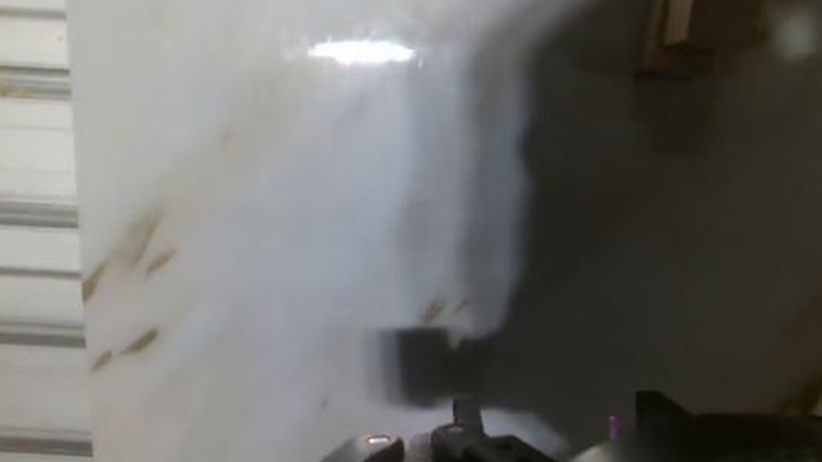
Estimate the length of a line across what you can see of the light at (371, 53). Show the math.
True span ≈ 3.5 cm
Edge pixels: (309, 53), (414, 53)
Span in the image = 414 - 309 = 105 px
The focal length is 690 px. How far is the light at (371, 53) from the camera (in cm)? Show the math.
Distance = focal length × true span / span in the image = 690 × 3.5 / 105 = 23.0 cm
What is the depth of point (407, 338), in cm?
25.2
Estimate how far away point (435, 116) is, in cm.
23.5
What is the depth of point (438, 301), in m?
0.249
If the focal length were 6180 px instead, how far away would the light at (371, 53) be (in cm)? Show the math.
Distance = focal length × true span / span in the image = 6180 × 3.5 / 105 = 206.0 cm
